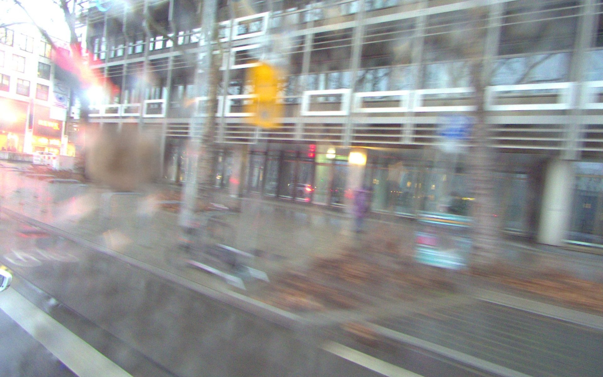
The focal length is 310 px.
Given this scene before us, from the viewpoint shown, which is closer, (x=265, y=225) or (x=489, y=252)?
(x=489, y=252)

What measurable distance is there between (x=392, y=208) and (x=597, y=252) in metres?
8.05

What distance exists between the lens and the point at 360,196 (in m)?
10.2

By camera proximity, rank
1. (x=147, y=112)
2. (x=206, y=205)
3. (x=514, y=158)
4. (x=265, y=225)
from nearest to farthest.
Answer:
(x=265, y=225) → (x=206, y=205) → (x=514, y=158) → (x=147, y=112)

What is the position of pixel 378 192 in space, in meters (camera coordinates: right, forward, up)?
(4.29, 17.61, 0.23)

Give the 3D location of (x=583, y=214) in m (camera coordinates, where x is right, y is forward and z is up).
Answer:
(18.20, 20.10, -1.09)

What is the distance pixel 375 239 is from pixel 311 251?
6.24 feet

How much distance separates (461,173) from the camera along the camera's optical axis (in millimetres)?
14932

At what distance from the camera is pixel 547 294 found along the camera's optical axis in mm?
5508

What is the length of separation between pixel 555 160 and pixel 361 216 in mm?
6953

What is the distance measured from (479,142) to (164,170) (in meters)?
20.8

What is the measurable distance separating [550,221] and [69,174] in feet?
73.0

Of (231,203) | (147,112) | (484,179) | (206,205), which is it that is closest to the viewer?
(484,179)

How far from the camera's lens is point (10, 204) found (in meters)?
8.97

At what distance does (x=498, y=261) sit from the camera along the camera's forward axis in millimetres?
6926

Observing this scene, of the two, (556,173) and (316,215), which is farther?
(316,215)

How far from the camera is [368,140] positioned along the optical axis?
13.9 metres

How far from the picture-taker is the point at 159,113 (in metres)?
21.5

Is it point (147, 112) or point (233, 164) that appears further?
point (147, 112)

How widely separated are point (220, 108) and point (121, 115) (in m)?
21.5

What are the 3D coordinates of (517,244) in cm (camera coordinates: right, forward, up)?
(804, 1163, -172)

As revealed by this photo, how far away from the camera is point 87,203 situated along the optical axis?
1062 centimetres

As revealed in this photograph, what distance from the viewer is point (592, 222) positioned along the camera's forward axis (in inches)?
784
